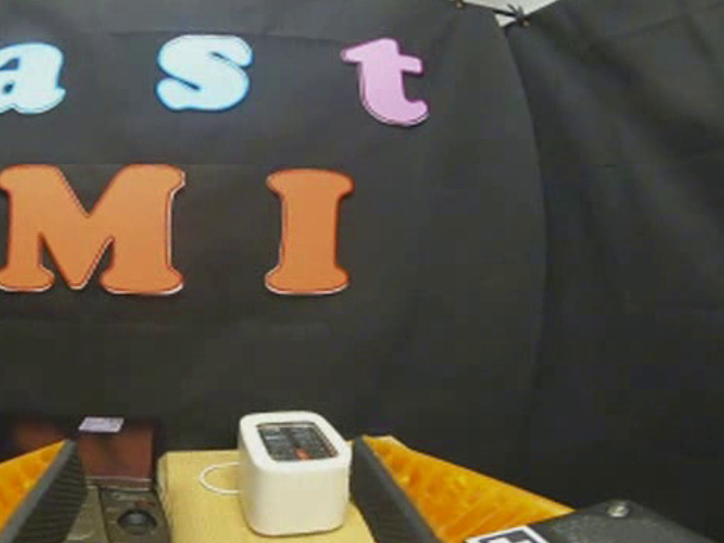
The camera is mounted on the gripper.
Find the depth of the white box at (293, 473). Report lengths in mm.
I'd say 620 millimetres.
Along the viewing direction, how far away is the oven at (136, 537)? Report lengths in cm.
Somewhere near 45.4 centimetres.
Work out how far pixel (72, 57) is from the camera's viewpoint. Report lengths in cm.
Approximately 88.3 centimetres.
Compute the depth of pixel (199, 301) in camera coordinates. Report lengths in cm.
It's roughly 96.5 centimetres from the lens.
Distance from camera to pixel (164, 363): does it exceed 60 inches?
nope
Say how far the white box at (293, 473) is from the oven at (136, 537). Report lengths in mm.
~230 millimetres
